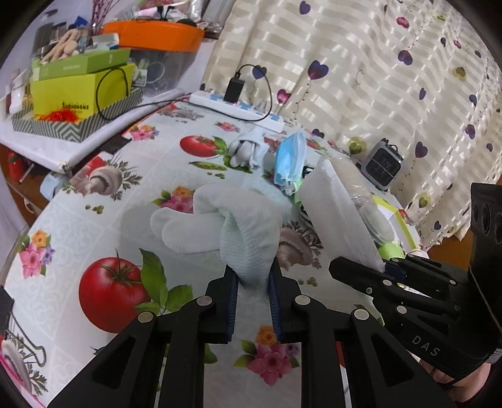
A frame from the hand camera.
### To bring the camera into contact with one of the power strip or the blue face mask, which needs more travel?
the power strip

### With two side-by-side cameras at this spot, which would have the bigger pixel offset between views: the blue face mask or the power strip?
the blue face mask

